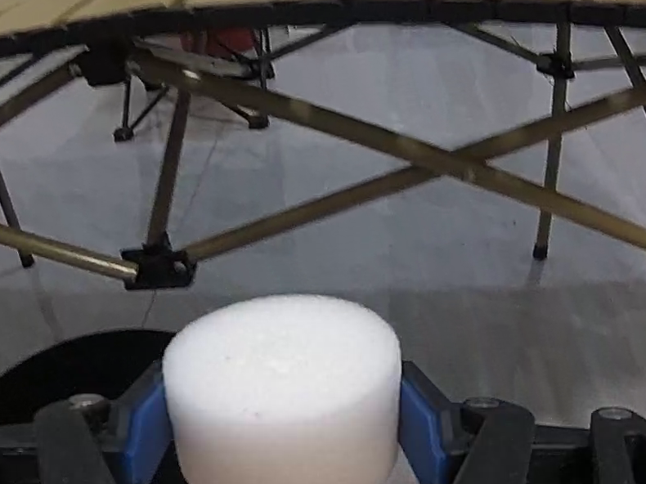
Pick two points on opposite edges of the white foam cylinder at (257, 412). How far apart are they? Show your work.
Real span ≈ 4.4 cm
Edge pixels: (172, 425), (400, 392)
Span in pixels = √((400 − 172)² + (425 − 392)²) = 230 px
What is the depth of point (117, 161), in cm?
122.4
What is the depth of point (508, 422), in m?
0.089
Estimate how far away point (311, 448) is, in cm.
10.4
